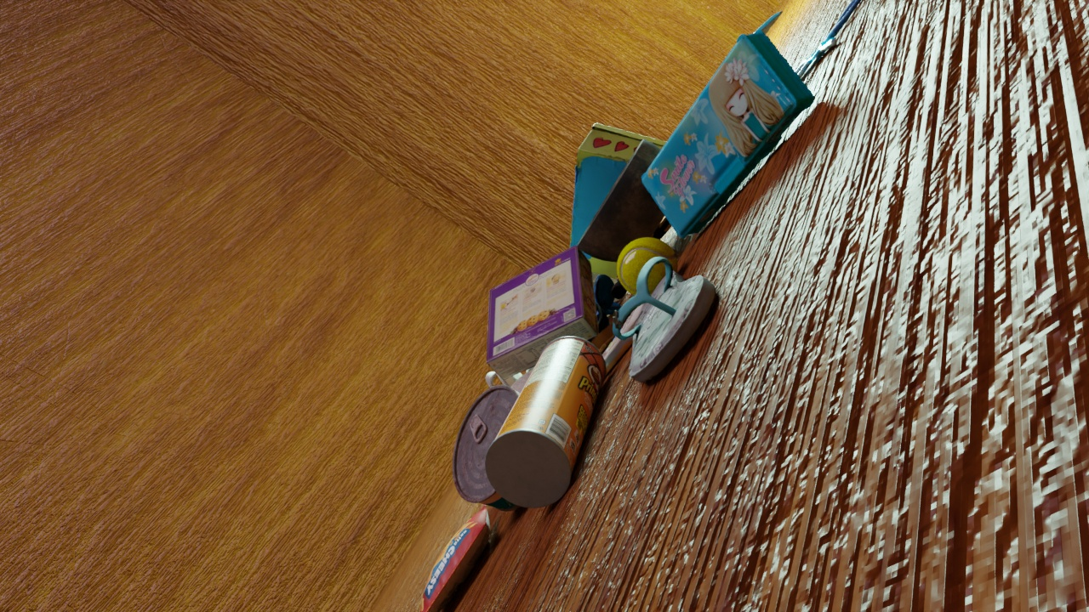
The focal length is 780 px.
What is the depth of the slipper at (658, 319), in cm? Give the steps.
Opposite edges: (700, 275), (640, 381)
Physical span parallel to the image plane: about 10.7 cm
Span in the image = sqrt((700 - 640)^2 + (381 - 275)^2) = 122 px
Distance = focal length * physical span / span in the image = 780 * 10.7 / 122 = 68.4 cm
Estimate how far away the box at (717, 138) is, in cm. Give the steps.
Opposite edges: (777, 14), (680, 236)
Physical span parallel to the image plane: about 25.7 cm
Span in the image = sqrt((777 - 680)^2 + (236 - 14)^2) = 242 px
Distance = focal length * physical span / span in the image = 780 * 25.7 / 242 = 82.8 cm
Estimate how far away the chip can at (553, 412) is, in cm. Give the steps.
Opposite edges: (590, 343), (511, 502)
Physical span parallel to the image plane: about 17.2 cm
Span in the image = sqrt((590 - 511)^2 + (502 - 343)^2) = 178 px
Distance = focal length * physical span / span in the image = 780 * 17.2 / 178 = 75.4 cm
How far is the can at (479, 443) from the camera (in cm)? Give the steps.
Opposite edges: (500, 384), (497, 509)
Physical span parallel to the image plane: about 13.6 cm
Span in the image = sqrt((500 - 497)^2 + (509 - 384)^2) = 125 px
Distance = focal length * physical span / span in the image = 780 * 13.6 / 125 = 84.9 cm
